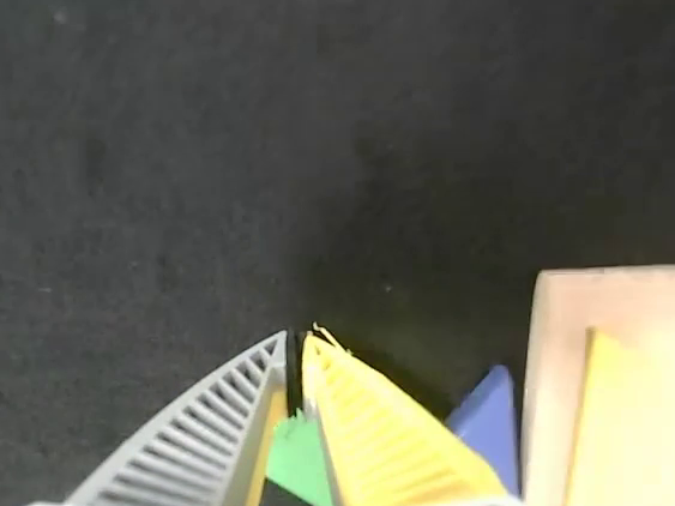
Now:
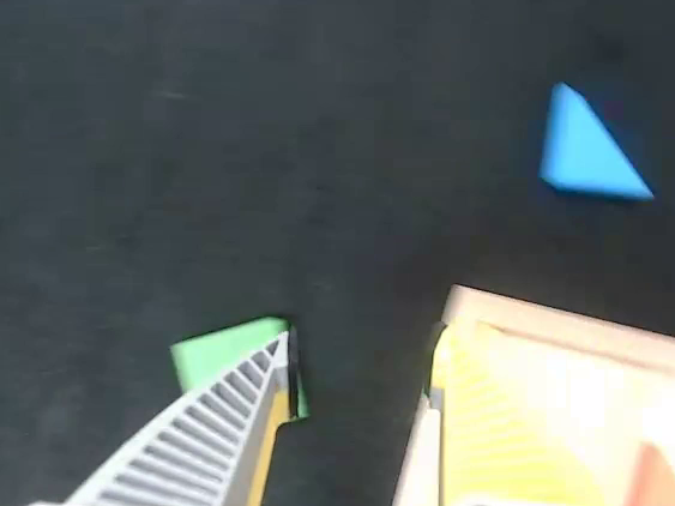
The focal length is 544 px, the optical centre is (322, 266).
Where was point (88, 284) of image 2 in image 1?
[83, 343]
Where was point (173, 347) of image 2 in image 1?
hidden
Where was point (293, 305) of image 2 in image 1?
[379, 336]
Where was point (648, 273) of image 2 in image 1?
out of view
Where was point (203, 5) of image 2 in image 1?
out of view
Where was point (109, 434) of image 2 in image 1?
out of view
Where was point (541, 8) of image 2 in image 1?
out of view
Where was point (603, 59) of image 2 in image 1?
out of view
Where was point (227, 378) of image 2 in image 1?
on the gripper
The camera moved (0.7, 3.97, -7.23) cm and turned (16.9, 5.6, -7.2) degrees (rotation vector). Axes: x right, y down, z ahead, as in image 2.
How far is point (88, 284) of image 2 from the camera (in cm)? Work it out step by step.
In image 1: (83, 343)
Lens distortion: small
With the camera's turn undone = (83, 343) rotated by (-16.9, -5.6, 7.2) degrees = (-28, 488)
Parallax in y = 488 - 284 = 204 px
Pixels from centre = 488 - 266 = 222 px
Depth = (focal length * move down - pixels from centre * move ahead) / parallax = (544 * 3.97 - 222 * (-7.23)) / 204 = (2159.68 - (-1605.06)) / 204 = 3764.74 / 204 = 18.5 cm
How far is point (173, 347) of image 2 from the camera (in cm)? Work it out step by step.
In image 1: hidden, so can't triangulate
Depth ~ 18.7 cm
